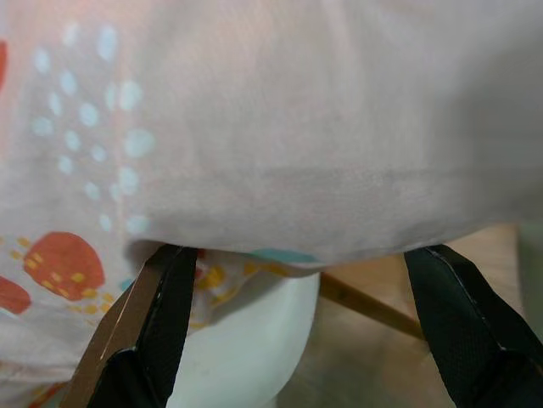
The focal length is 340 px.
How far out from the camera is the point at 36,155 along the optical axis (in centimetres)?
10.1

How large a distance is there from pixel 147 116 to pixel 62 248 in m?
0.07

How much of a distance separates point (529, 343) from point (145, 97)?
0.308 feet

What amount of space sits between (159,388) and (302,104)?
67mm

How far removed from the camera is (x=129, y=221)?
8.9 centimetres

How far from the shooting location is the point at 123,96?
0.254 feet

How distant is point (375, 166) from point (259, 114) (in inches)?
1.04

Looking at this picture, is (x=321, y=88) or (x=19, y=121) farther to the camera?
(x=19, y=121)

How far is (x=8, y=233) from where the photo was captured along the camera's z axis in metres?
0.11

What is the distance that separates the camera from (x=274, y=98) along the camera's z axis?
7.0cm

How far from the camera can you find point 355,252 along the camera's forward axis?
3.43 inches

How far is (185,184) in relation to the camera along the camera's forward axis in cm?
7.7

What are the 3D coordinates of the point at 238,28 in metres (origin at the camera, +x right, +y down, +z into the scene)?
(-0.007, -0.034, 0.069)

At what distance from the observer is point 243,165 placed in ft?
0.24

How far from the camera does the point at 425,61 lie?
0.07 m

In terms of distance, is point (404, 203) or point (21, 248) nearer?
point (404, 203)

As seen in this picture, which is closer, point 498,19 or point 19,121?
point 498,19

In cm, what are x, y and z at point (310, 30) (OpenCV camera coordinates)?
(0.8, -3.4, 6.8)

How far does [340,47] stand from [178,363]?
8.0cm

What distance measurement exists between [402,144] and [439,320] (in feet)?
0.16

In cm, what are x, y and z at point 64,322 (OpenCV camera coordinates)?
(-8.5, 5.0, 13.9)
